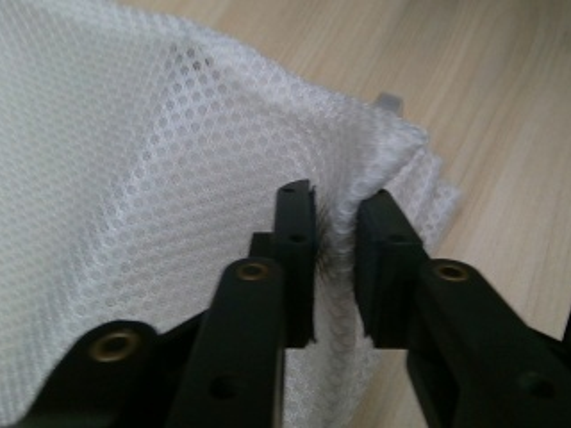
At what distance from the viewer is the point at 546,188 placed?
0.497ft

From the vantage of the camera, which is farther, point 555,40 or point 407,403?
point 555,40

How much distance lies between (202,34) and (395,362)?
0.487 feet

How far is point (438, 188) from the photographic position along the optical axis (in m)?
0.148

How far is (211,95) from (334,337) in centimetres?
10.5

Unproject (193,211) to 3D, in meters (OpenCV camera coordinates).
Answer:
(-0.035, -0.001, 0.150)

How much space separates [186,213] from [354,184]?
74mm

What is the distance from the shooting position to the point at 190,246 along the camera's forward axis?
0.148 metres

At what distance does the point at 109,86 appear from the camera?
170 mm

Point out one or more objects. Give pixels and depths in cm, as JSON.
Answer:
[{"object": "cloth", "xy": [104, 195], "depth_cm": 15.6}]

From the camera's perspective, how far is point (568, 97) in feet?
0.539

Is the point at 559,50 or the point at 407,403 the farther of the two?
the point at 559,50

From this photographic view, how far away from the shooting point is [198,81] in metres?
0.158

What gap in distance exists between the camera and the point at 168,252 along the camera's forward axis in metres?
0.147

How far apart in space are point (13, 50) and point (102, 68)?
0.046 m

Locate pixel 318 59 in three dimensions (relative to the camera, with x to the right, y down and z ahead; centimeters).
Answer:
(1.5, -7.0, 17.6)

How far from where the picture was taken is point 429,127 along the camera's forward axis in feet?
0.531
